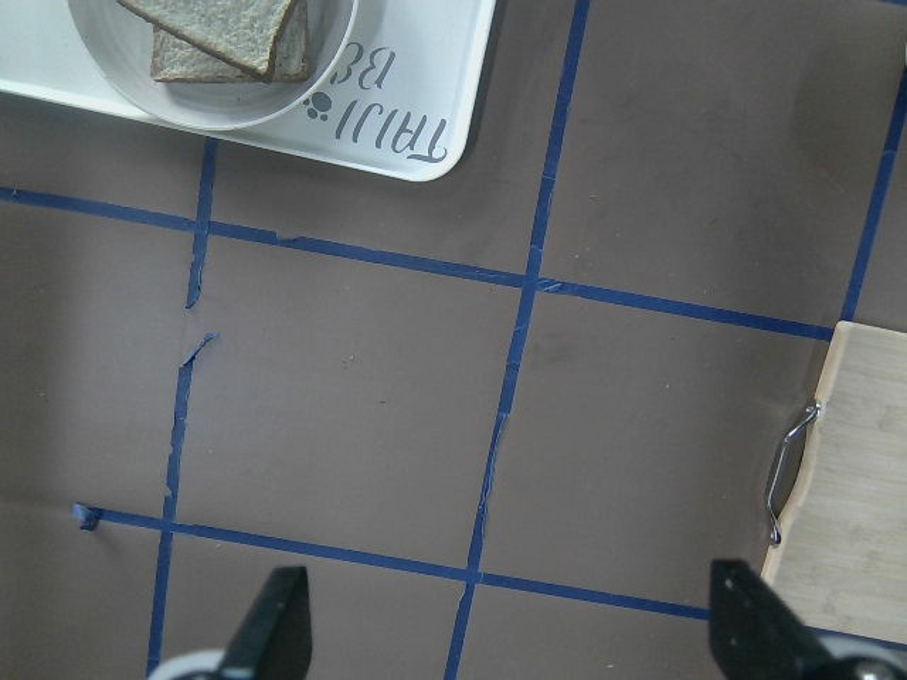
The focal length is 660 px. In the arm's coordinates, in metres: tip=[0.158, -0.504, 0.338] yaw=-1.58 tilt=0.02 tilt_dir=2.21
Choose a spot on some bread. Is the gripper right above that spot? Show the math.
Bread: at (237, 31)
Where the gripper would land: (481, 369)
Gap right in the image ~ -0.154 m
Gap up in the image ~ 0.232 m
Image right, in the arm's axes = (cos(yaw), sin(yaw)) = (cos(-1.58), sin(-1.58)) = (-0.009, -1.000)
Image up, in the arm's axes = (-sin(yaw), cos(yaw)) = (1.000, -0.009)
Move = gap right * image right + gap up * image up = -0.154 * (-0.009, -1.000) + 0.232 * (1.000, -0.009) = (0.233, 0.152) m
Goal = tip + move = (0.158, -0.504) + (0.233, 0.152) = (0.391, -0.352) m
Distance to move = sqrt(0.233**2 + 0.152**2) = 0.278 m
Lined up (within 0.02 m)? 0.278 >= 0.02, so no
